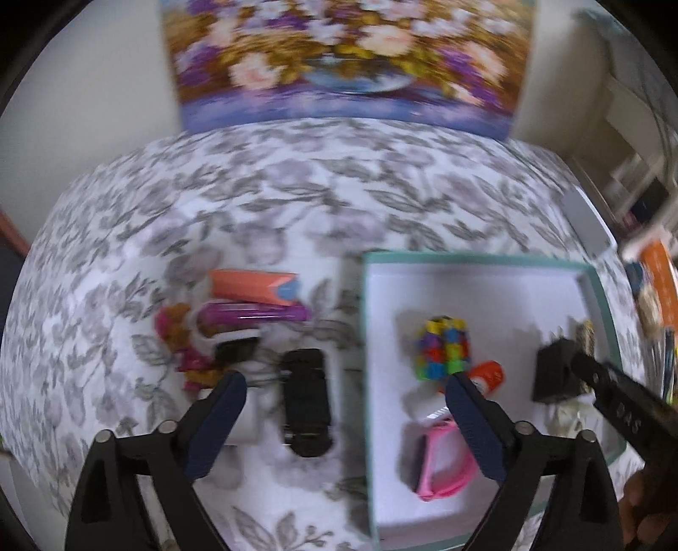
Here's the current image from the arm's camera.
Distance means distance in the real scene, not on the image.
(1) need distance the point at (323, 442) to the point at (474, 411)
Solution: 0.102 m.
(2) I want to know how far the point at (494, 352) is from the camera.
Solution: 0.192 m.
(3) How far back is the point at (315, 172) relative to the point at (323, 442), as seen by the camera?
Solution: 0.123 m.
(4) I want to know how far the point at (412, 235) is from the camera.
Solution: 0.241 m.
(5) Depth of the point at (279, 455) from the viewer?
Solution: 0.162 m.
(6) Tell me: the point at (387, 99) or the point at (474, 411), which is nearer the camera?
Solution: The point at (474, 411).
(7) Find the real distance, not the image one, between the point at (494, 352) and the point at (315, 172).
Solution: 0.260 m.
